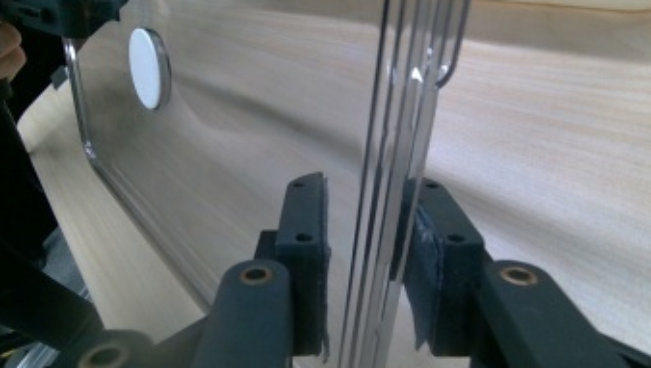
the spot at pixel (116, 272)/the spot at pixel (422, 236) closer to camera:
the spot at pixel (422, 236)
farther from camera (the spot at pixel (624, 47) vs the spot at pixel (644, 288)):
the spot at pixel (624, 47)
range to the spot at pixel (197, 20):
14.9 inches
